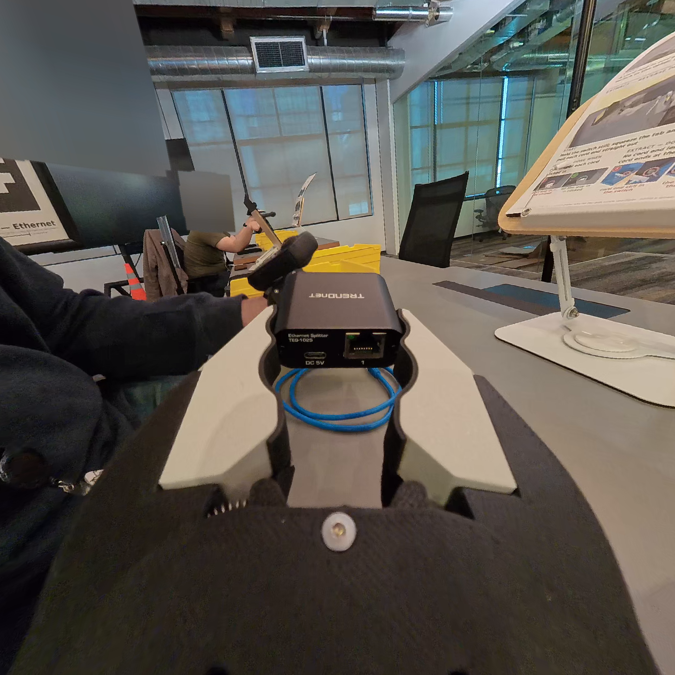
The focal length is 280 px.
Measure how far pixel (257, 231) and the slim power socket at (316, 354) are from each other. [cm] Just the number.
207.9

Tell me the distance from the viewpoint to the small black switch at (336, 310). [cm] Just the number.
12.1

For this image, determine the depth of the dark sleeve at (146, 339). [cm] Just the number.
38.4

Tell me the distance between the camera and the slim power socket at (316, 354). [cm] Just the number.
11.8

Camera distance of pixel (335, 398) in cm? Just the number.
35.6

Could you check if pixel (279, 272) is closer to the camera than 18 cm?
no

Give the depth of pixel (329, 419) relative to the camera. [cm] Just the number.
31.0

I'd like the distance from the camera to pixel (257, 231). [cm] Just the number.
197.8

